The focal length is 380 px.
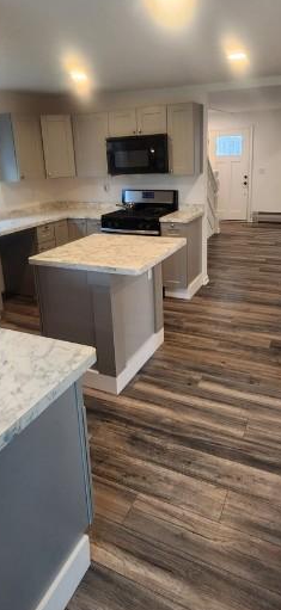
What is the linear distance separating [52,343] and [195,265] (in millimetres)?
3373

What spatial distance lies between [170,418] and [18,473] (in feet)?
4.88

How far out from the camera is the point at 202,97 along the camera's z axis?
4.06 m

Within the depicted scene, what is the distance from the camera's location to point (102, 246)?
273cm

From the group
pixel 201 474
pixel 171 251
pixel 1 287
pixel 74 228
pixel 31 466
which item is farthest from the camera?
pixel 74 228

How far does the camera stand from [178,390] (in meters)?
2.82

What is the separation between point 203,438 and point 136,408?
1.60 ft

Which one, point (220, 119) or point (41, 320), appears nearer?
point (41, 320)

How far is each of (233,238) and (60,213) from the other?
3.49 m

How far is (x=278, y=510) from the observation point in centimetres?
195

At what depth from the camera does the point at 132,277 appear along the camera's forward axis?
2.74 metres

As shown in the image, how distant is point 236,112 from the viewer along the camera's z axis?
7.31 m

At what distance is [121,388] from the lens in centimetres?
283

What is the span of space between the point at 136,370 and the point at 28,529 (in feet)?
5.89

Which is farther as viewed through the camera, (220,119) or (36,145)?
(220,119)

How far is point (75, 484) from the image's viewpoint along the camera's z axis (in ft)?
4.92

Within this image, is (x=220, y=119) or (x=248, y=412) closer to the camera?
(x=248, y=412)

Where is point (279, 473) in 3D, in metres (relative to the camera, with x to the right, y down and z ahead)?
(0.73, 0.87, 2.15)

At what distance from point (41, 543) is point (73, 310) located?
1.55 m

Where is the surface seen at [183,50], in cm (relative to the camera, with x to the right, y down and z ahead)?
(32, -189, 258)

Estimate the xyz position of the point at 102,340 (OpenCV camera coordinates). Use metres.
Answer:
(-0.26, 0.23, 2.66)

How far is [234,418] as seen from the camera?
2.54 meters

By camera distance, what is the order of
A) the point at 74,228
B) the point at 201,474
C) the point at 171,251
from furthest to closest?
the point at 74,228, the point at 171,251, the point at 201,474
